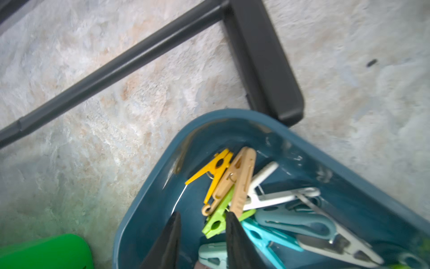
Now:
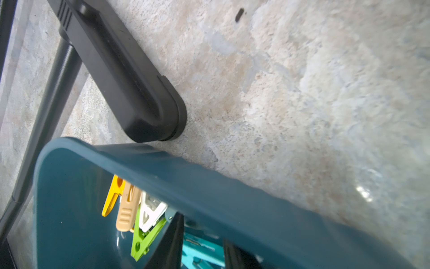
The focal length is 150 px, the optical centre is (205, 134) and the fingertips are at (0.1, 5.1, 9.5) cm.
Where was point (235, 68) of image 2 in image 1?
[354, 99]
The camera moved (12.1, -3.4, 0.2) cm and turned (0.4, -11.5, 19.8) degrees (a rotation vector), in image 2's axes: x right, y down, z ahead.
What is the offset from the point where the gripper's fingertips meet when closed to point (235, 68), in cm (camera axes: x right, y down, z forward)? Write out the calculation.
Same point in image 1: (354, 99)
Lens distortion: small
Without the rotation = (354, 99) rotated by (-0.4, 11.5, -19.8) degrees = (400, 24)
Disparity in x = 400 − 235 = 165 px
Pixels from centre = 400 − 205 = 195 px
Depth = (focal length × move right − pixels from centre × move ahead) ÷ disparity = (150 × 12.1 − 195 × 0.2) ÷ 165 = (1815 − 39) ÷ 165 = 1776 ÷ 165 = 10.8 cm
Right of the camera ≈ 2.2 cm
Down from the camera ≈ -4.5 cm
From the fingertips = (right, down, depth) − fingertips = (2.2, -4.5, 10.8) − (0.1, 5.1, 9.5) = (2.1, -9.6, 1.3) cm
Between the fingers? no
